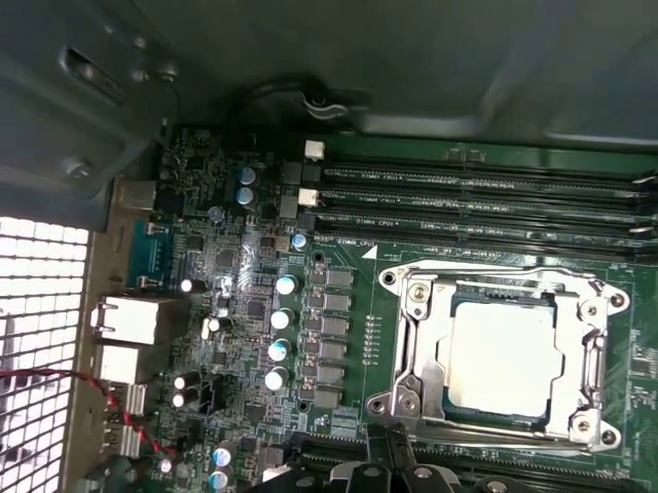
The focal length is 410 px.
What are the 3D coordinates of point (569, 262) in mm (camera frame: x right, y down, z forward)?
(101, 4, 171)

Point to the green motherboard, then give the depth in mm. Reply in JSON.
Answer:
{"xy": [238, 267], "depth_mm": 191}

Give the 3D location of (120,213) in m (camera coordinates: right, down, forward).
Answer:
(-0.090, -0.017, 0.175)

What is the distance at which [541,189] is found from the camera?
17.4 centimetres

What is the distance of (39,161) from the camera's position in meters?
0.113

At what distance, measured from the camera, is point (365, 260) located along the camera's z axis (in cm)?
18.3

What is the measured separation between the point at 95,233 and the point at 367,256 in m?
0.114

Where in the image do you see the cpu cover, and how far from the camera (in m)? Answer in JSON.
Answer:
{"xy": [411, 350], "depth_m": 0.174}

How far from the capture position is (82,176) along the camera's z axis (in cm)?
13.0

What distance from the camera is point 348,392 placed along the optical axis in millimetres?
181

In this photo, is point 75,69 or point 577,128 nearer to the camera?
point 75,69

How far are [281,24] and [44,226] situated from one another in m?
0.106

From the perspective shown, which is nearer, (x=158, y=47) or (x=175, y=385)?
(x=158, y=47)

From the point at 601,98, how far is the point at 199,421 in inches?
8.15

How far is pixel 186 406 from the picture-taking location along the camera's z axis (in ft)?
0.617

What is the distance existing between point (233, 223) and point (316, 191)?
46mm

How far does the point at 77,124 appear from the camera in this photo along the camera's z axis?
11.6cm

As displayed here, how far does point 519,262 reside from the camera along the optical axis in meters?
0.174

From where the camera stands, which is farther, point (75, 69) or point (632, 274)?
point (632, 274)
